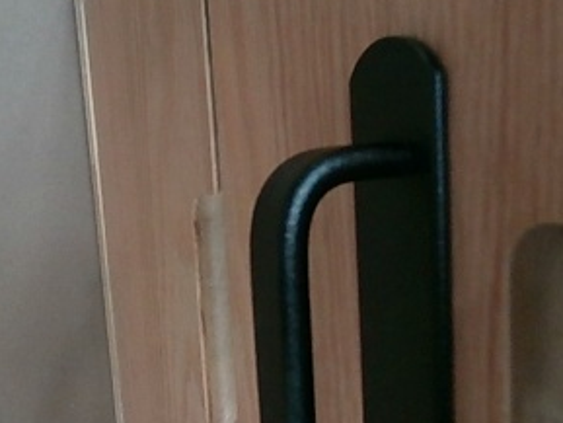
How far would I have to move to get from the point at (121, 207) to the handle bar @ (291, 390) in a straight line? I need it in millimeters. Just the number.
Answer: 212
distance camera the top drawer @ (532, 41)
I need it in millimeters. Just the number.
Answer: 131
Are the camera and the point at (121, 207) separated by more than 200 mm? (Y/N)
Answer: Y
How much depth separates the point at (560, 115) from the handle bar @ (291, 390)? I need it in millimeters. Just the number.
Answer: 21
